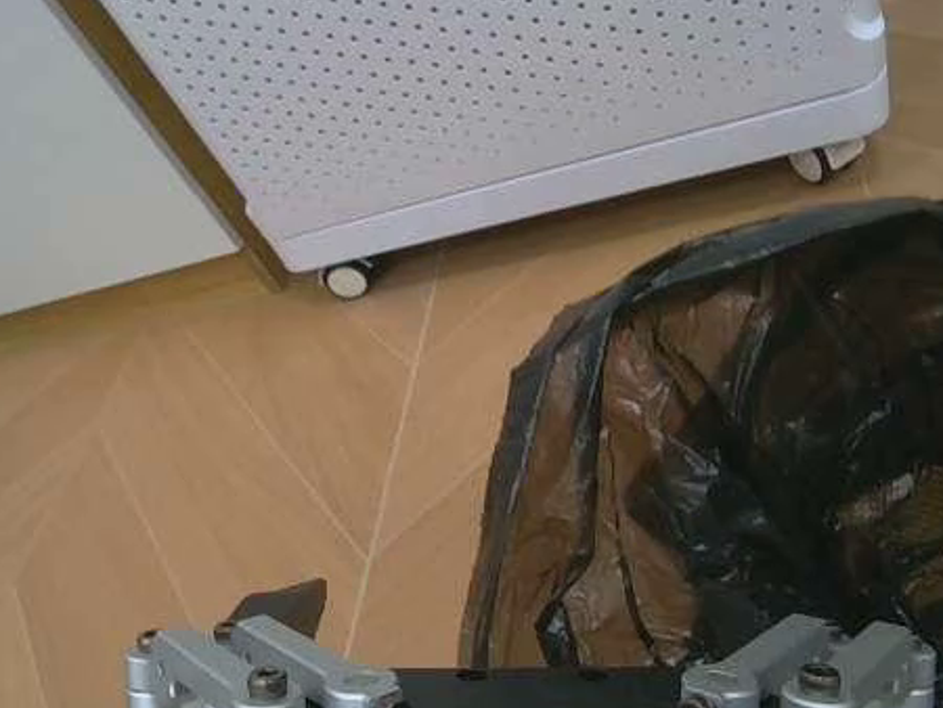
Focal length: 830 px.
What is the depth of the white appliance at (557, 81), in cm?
64.6
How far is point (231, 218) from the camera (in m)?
0.833
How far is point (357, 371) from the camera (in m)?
0.794
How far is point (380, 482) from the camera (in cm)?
69.4
